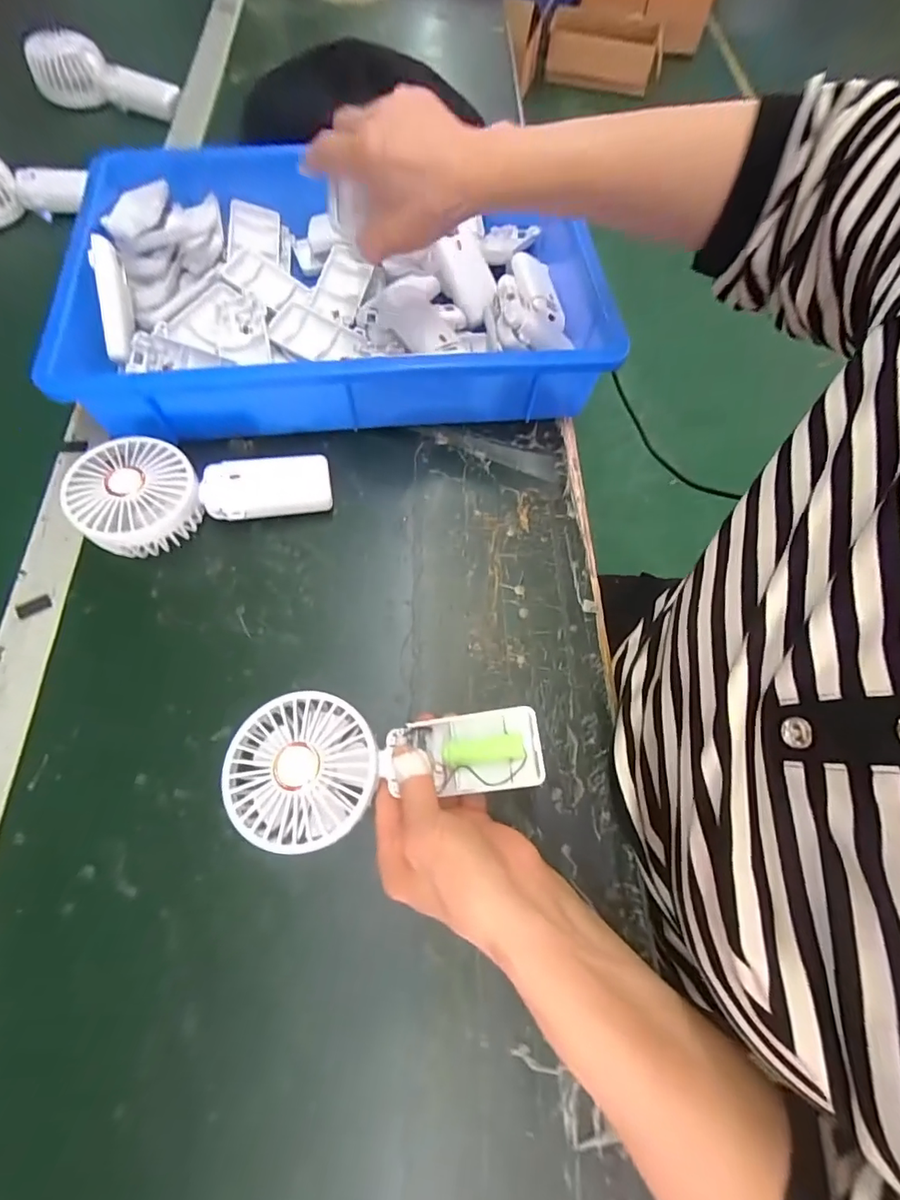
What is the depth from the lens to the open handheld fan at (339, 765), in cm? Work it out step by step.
Opposite edges: (221, 800), (533, 709)
Actual size across the line of sight ≈ 19.1 cm
Apparent size = √((533 − 221)² + (800 − 709)²) = 325 px
Focal length ≈ 490 px
Depth = focal length × actual size ÷ apparent size = 490 × 19.1 ÷ 325 = 28.8 cm
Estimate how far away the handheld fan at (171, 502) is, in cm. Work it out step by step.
Opposite edges: (60, 497), (332, 497)
Actual size across the line of sight ≈ 20.2 cm
Apparent size = 332 − 60 = 272 px
Depth = focal length × actual size ÷ apparent size = 490 × 20.2 ÷ 272 = 36.4 cm
